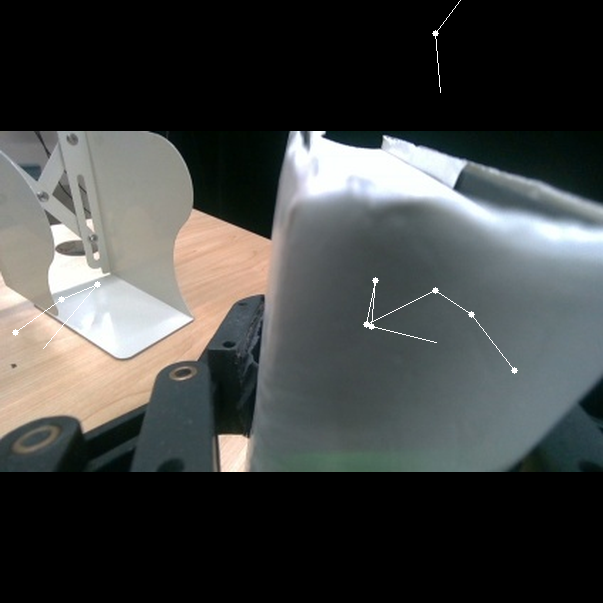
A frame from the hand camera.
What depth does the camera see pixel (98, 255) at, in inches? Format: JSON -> {"result_in": 13.8}
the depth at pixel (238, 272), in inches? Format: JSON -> {"result_in": 17.4}
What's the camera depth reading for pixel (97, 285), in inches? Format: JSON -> {"result_in": 13.7}
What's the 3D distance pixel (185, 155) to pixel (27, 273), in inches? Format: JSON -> {"result_in": 52.1}
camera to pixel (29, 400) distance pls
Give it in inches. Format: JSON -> {"result_in": 8.8}
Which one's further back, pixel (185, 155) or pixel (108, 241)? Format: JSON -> {"result": "pixel (185, 155)"}
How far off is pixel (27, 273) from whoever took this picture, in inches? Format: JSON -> {"result_in": 10.1}
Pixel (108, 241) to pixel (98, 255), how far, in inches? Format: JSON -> {"result_in": 0.9}
